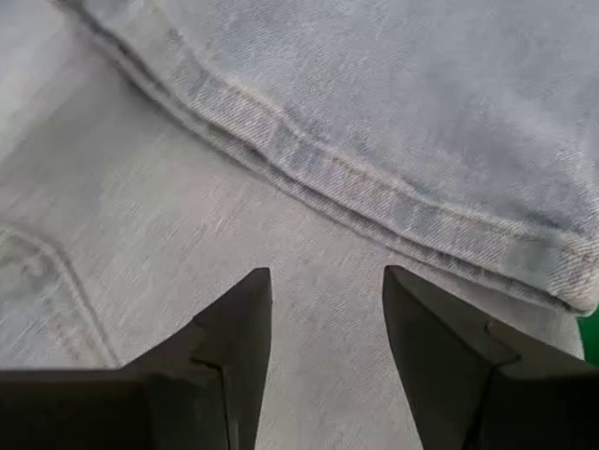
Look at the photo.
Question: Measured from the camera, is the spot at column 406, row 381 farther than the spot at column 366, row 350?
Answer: No

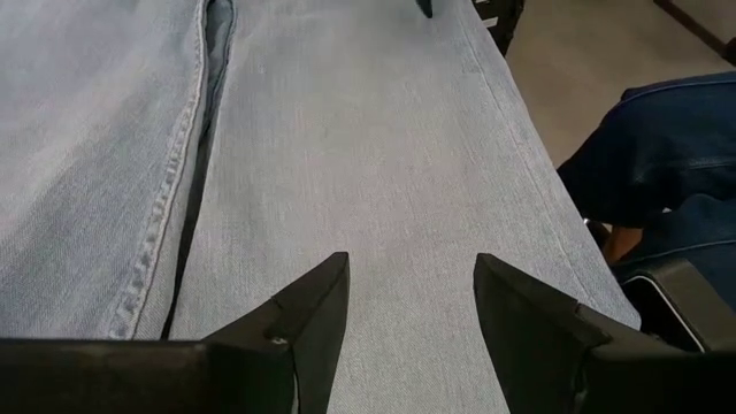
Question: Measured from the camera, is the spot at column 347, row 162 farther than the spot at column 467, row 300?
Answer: Yes

